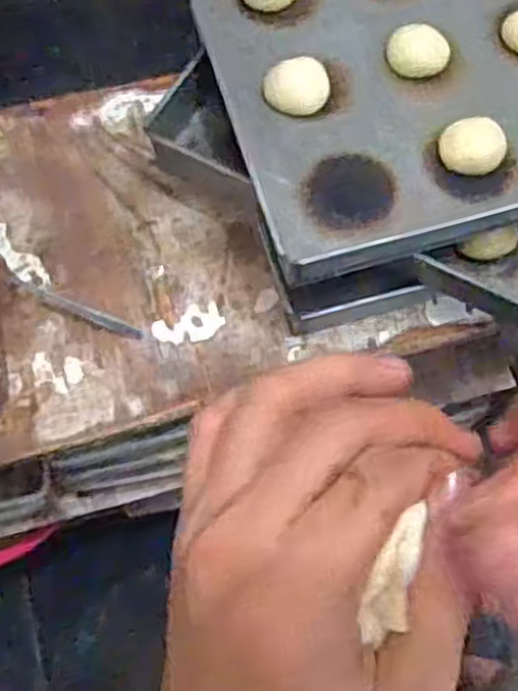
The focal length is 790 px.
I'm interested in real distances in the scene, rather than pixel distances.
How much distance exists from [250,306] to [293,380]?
0.564 metres

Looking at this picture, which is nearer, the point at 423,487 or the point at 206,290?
the point at 423,487

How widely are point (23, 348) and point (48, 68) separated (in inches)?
49.94

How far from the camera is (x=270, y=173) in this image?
0.692m

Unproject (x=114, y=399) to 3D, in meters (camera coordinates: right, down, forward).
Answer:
(-0.135, 0.048, 0.781)

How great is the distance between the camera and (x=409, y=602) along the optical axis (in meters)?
0.221

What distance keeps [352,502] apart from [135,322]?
61.0 cm

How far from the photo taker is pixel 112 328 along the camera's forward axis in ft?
2.631

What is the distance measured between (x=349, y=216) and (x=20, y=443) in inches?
14.62

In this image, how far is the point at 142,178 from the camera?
0.854m

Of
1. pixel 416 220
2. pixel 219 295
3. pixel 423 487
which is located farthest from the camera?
pixel 219 295

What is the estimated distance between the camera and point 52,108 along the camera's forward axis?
894 millimetres

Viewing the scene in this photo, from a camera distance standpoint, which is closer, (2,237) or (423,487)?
(423,487)

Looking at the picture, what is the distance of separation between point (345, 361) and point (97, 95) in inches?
29.02

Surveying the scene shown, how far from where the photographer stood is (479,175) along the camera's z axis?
2.271ft

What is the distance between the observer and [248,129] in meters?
0.682

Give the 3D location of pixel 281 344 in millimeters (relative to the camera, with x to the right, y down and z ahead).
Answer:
(24, -2, 791)

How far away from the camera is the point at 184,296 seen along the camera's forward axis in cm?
81.1

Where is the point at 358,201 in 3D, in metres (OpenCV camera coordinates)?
(0.090, -0.132, 0.702)

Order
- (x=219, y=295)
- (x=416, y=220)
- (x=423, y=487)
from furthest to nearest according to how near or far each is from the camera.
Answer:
1. (x=219, y=295)
2. (x=416, y=220)
3. (x=423, y=487)

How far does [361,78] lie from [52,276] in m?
0.367

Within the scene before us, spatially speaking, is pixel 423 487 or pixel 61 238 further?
pixel 61 238

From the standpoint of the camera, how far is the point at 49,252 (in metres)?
0.830
